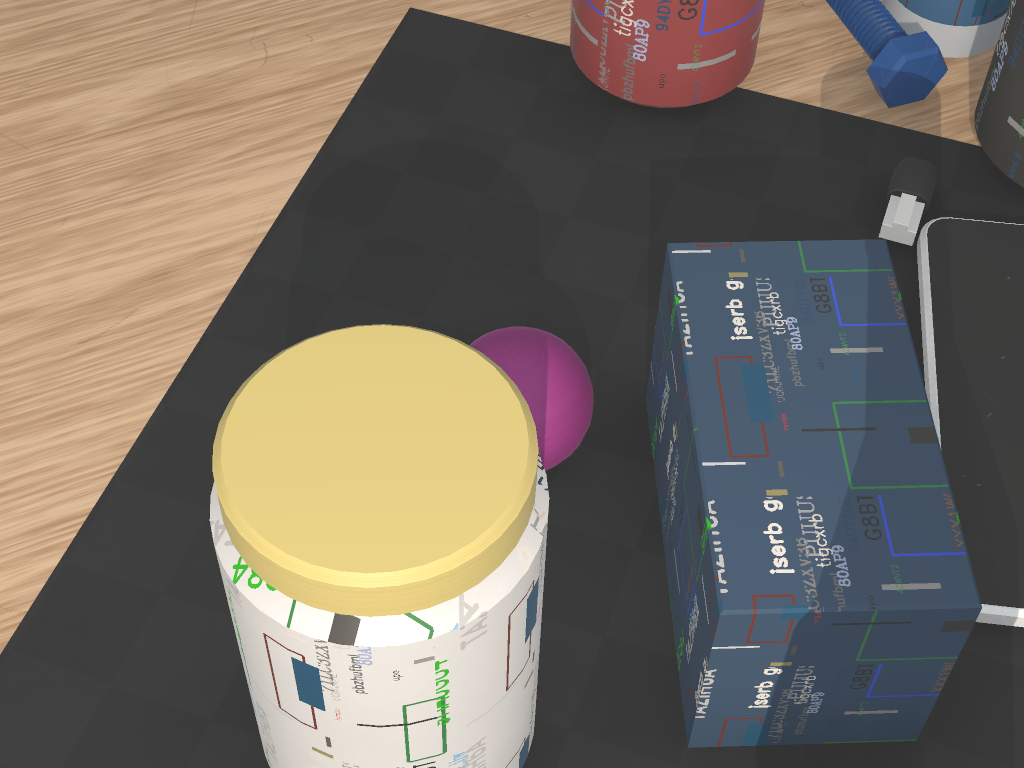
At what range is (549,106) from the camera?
1.876ft

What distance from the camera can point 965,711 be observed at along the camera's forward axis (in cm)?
42.3

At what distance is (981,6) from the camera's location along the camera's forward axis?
576 millimetres

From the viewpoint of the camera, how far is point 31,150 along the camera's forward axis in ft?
1.82

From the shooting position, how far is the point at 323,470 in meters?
0.31

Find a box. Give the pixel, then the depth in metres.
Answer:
(801, 497), 0.380 metres

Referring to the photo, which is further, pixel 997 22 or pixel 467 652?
pixel 997 22

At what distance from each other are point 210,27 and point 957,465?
324 millimetres

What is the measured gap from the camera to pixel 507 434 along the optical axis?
1.053ft

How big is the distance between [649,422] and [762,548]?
11.4 cm

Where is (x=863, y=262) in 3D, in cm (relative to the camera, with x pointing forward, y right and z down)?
(42.9, 9.6, -3.3)

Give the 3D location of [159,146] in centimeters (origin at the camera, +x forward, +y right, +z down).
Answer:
(55.6, -12.5, -8.4)

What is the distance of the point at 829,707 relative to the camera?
0.40 metres

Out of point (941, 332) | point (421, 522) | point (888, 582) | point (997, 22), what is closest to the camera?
point (421, 522)

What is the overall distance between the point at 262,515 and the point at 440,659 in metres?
0.05

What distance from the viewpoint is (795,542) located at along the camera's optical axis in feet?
1.22

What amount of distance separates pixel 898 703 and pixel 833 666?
0.096ft

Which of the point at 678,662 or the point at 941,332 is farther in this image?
the point at 941,332
